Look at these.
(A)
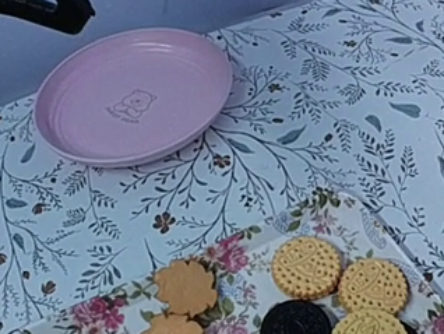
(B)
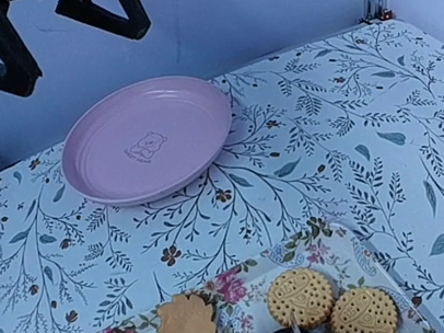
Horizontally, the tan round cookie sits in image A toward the right.
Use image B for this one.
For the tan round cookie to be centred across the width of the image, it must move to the left.
